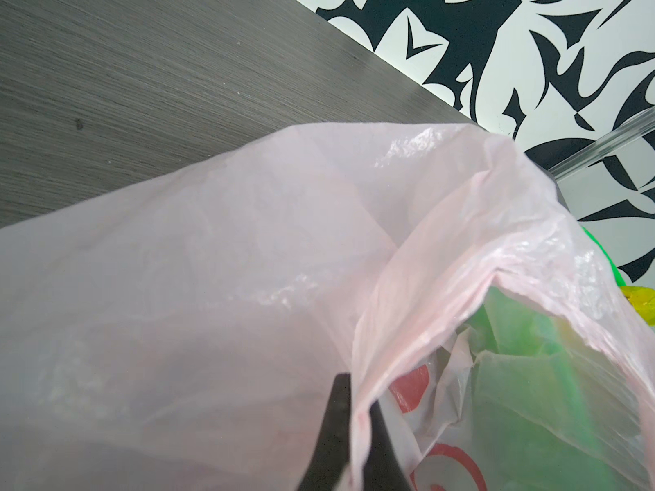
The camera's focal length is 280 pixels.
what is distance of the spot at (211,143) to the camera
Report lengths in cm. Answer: 24.6 centimetres.
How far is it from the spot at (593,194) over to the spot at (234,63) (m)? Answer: 0.905 metres.
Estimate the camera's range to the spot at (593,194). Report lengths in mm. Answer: 678 millimetres.
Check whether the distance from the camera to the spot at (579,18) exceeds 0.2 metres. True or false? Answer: True.
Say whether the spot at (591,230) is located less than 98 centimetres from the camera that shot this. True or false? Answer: True.
